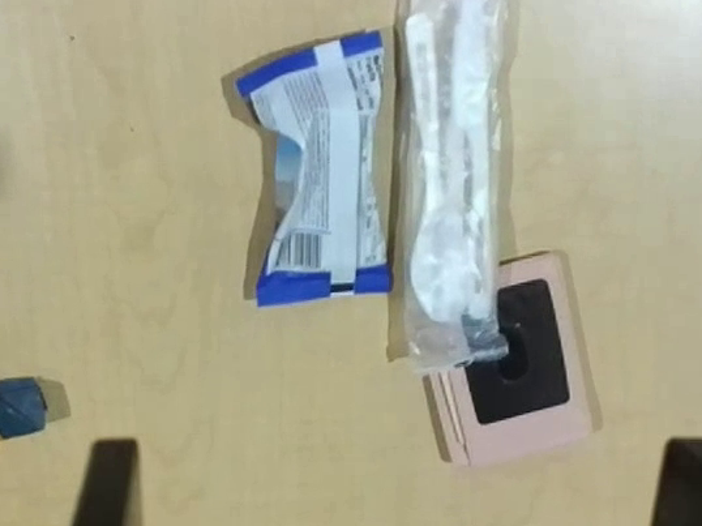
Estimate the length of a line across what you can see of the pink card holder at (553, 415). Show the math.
Real size ≈ 8.4 cm
Opposite edges: (424, 377), (580, 345)
Size in pixels = √((580 - 424)² + (377 - 345)²) = 159 px
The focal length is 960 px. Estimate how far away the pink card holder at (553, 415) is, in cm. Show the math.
Distance = focal length × real size / size in pixels = 960 × 8.4 / 159 = 50.7 cm
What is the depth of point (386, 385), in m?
0.54
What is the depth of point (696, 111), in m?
0.47
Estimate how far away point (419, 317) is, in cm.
50.4
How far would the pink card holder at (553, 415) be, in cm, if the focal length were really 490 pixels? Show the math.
Distance = focal length × real size / size in pixels = 490 × 8.4 / 159 = 25.9 cm
